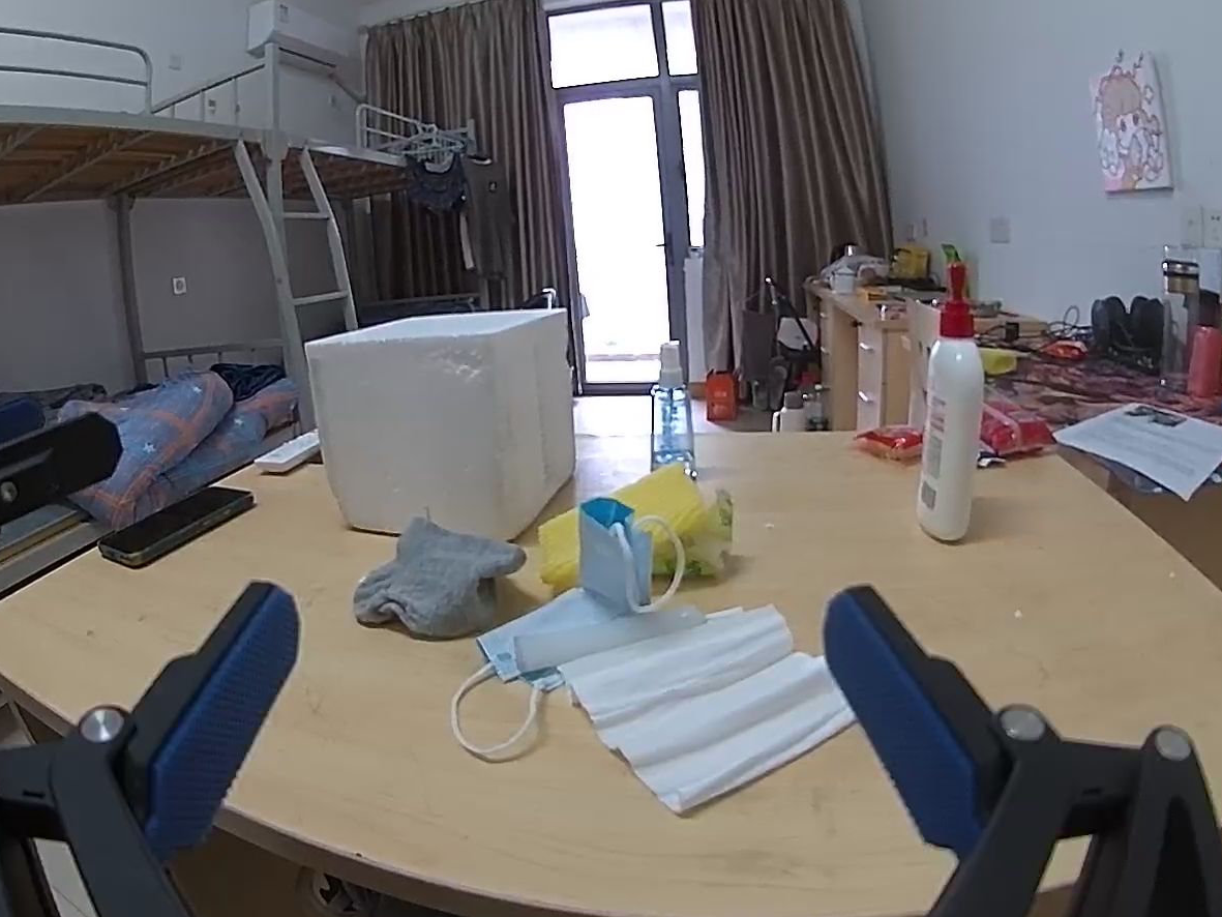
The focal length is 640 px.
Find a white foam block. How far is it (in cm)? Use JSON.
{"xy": [446, 413], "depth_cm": 45.9}
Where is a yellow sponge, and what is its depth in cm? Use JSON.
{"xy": [664, 493], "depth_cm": 40.4}
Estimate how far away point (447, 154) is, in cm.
303.6
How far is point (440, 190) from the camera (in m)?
3.051
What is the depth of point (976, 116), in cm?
179.4
